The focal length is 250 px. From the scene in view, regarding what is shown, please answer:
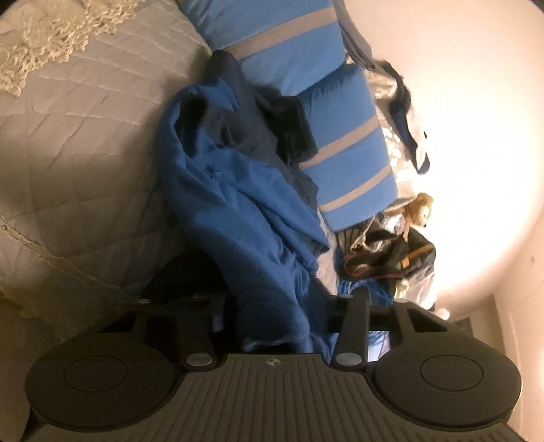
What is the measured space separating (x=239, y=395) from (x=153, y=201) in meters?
0.267

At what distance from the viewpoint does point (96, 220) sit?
0.199m

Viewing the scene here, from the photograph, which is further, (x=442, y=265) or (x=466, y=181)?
(x=442, y=265)

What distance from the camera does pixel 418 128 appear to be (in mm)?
788

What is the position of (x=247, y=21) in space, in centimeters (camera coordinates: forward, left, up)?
(40.5, 5.6, 43.6)

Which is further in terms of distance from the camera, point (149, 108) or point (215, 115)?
point (215, 115)

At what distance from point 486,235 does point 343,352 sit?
2.309 meters

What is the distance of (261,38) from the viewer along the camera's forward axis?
1.464ft

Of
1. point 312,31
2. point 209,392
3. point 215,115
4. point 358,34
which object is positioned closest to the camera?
point 209,392

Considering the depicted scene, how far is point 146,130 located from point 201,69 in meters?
0.234

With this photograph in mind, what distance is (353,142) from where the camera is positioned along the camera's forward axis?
72.7 cm

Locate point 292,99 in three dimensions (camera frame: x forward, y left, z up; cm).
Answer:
(53.3, -4.2, 29.4)

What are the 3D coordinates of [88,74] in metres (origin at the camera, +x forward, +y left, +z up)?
(0.183, 0.204, 0.167)

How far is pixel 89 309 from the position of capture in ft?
0.557

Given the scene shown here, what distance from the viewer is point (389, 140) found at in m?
0.878

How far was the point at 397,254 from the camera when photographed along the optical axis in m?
1.042

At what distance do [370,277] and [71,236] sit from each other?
101.0 cm

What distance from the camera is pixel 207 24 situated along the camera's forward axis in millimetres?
398

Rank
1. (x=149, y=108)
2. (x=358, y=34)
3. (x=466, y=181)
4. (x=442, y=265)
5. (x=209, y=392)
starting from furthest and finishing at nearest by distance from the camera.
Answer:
(x=442, y=265)
(x=466, y=181)
(x=358, y=34)
(x=149, y=108)
(x=209, y=392)

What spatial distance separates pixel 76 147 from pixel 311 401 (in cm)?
26.5

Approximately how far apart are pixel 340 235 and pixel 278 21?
829 millimetres

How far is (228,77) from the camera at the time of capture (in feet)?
1.302

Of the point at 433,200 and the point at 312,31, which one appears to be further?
the point at 433,200
